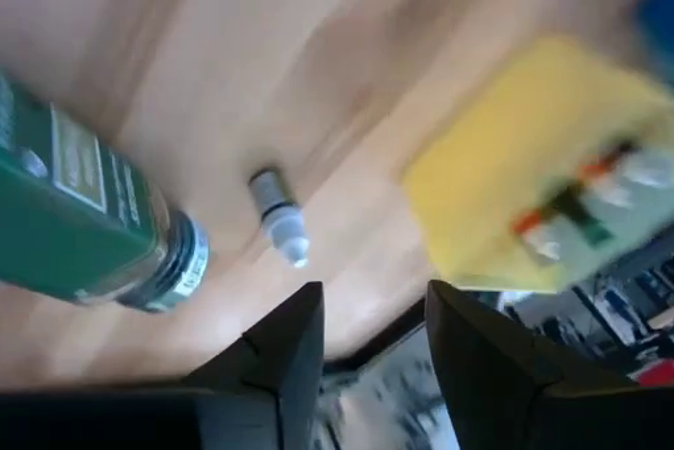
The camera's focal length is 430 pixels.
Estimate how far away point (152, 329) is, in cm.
26.6
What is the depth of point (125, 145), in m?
0.162
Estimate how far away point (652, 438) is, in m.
0.040
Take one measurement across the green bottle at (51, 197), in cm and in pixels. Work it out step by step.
Physical size ~ 5.6 cm
Edge pixels: (26, 287), (74, 121)
Size in pixels = sqrt((74 - 26)**2 + (287 - 121)**2) = 173 px
